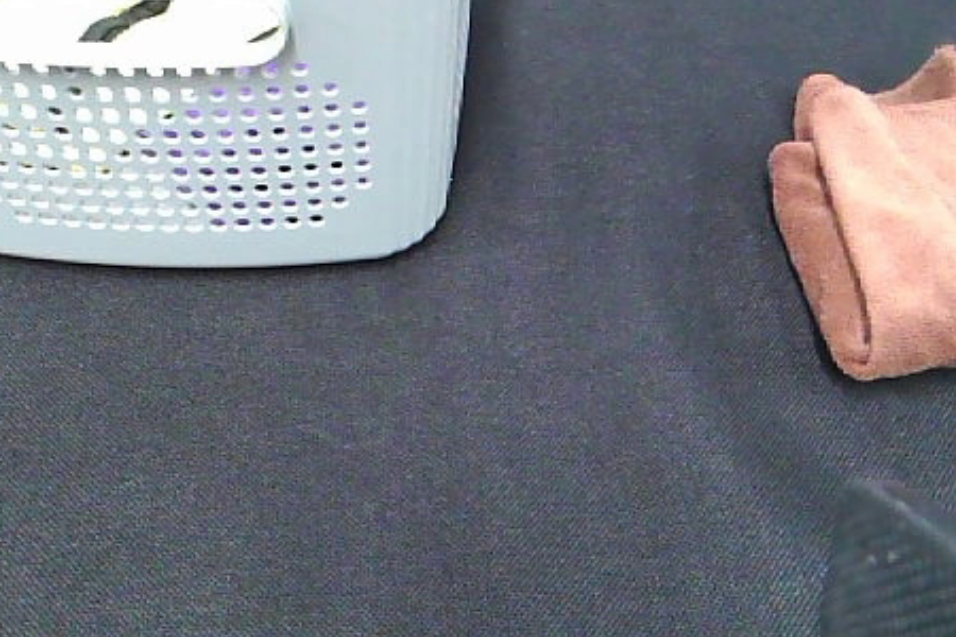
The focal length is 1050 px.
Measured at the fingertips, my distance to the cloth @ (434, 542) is 25.6 cm.
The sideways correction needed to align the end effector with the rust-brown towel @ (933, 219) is 20.7 cm to the right.
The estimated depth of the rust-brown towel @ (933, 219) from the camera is 40.7 cm.
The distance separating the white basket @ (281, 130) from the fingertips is 27.9 cm.
